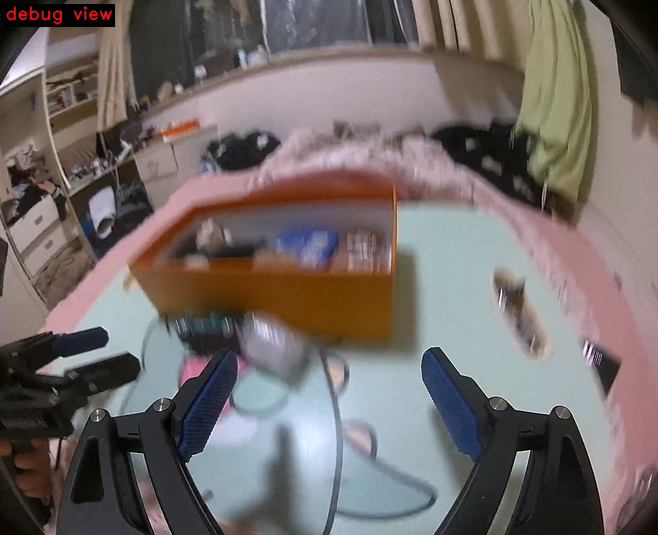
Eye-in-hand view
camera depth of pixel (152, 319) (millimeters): 225
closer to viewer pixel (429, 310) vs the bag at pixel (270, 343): bag at pixel (270, 343)
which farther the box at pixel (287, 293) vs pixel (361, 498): box at pixel (287, 293)
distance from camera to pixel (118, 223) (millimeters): 1212
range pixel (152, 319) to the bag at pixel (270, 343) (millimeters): 171
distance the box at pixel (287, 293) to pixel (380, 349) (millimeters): 76
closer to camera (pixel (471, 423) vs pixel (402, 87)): pixel (471, 423)
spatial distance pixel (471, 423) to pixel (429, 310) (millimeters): 141
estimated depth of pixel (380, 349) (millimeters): 171
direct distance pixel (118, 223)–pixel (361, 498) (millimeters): 1818
